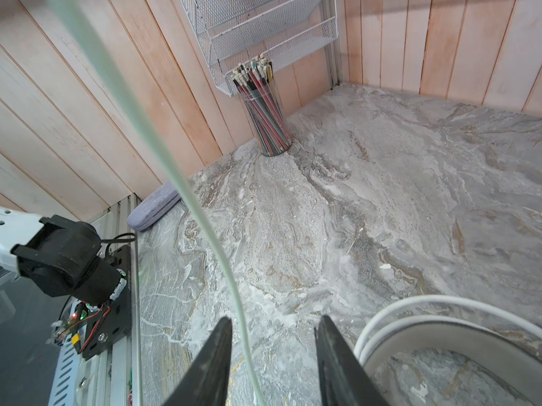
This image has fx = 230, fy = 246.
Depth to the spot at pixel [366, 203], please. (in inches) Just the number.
14.4
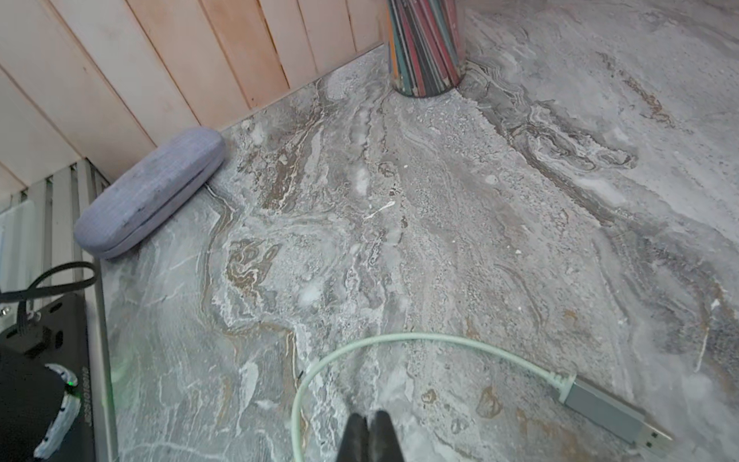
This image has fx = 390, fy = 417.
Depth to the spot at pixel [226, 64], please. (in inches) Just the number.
19.8
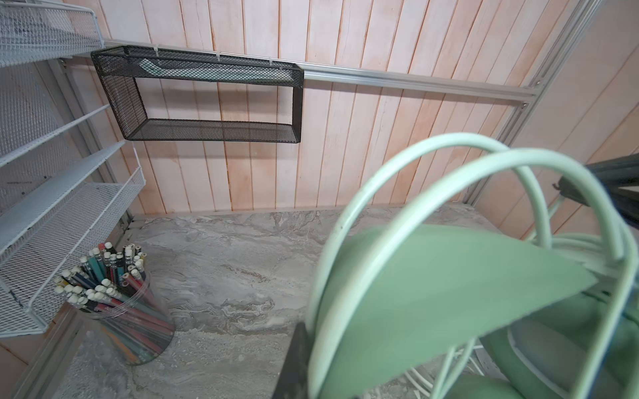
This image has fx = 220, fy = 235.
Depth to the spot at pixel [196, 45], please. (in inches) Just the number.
18.8
